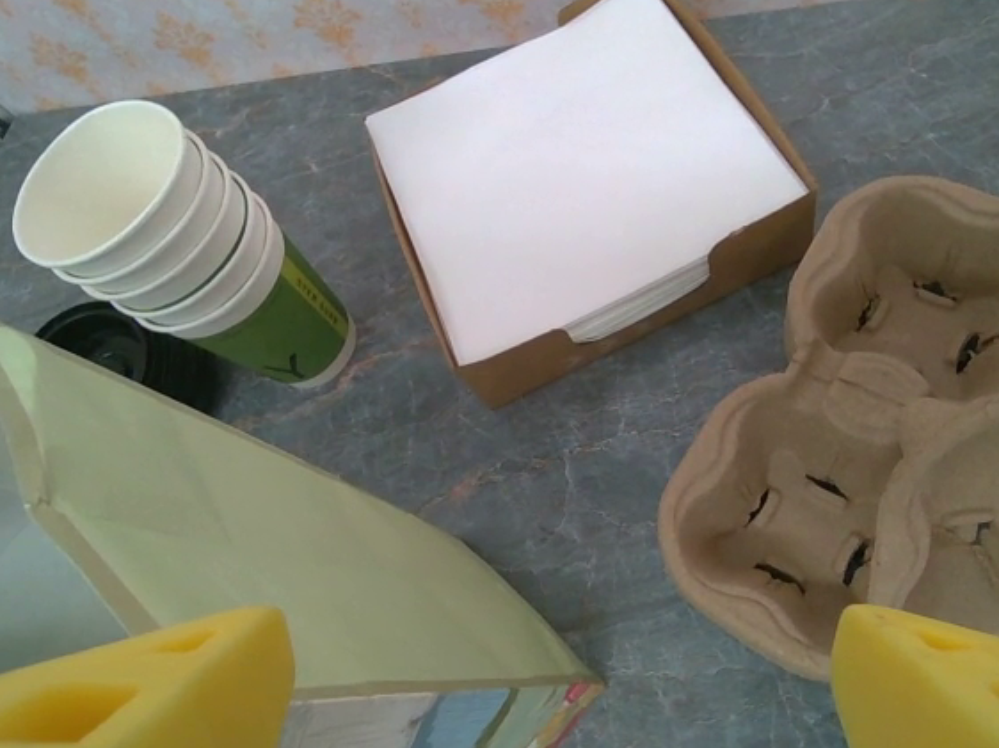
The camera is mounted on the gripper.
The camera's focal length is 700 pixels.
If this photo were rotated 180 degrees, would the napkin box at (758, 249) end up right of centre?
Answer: no
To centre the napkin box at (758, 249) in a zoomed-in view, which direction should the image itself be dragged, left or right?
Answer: left
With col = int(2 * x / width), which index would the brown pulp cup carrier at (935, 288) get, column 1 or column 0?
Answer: column 1
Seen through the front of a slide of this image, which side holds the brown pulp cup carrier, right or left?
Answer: right
